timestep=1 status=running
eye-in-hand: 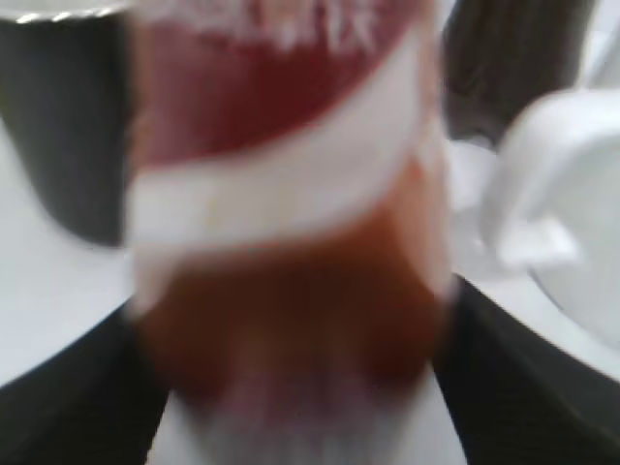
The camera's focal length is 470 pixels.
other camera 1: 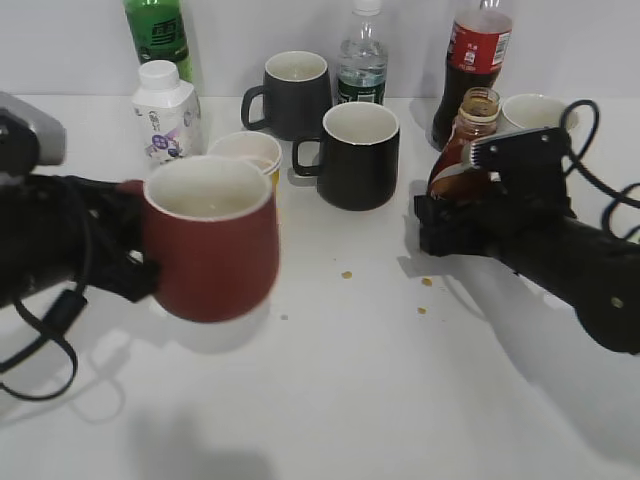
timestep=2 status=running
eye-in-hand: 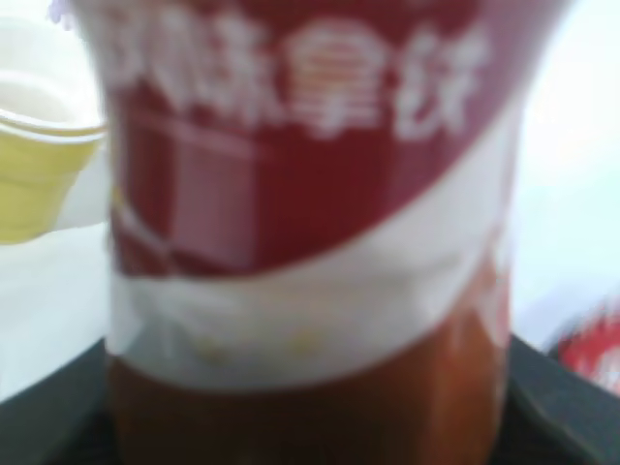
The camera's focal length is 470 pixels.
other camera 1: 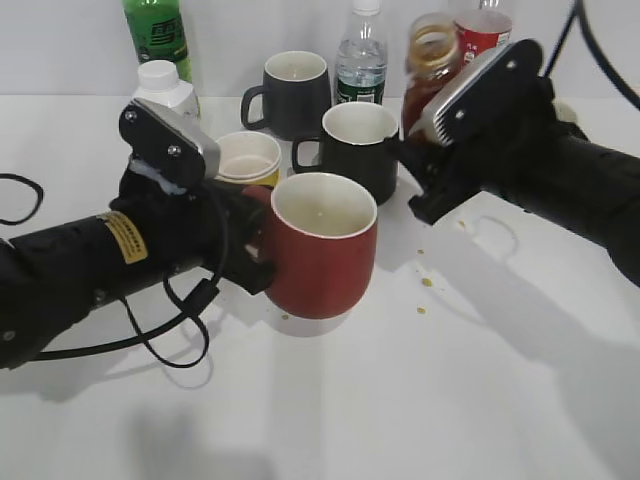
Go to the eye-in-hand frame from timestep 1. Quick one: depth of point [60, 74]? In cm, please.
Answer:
11.3
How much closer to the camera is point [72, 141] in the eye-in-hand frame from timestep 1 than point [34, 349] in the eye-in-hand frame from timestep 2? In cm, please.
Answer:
7.8
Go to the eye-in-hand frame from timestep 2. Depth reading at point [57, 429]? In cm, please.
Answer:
6.2
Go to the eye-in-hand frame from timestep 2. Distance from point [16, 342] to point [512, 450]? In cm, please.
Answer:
20.6
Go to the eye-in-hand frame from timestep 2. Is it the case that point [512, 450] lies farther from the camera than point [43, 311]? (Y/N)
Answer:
N
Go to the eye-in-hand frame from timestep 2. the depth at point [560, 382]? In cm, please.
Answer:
7.5
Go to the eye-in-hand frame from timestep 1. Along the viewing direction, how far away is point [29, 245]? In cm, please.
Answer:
15.4
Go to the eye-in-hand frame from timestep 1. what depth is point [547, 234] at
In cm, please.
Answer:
13.5
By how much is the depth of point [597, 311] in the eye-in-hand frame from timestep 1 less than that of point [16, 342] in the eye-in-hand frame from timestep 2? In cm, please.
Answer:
6.5
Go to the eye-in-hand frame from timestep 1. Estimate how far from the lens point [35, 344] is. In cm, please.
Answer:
13.1
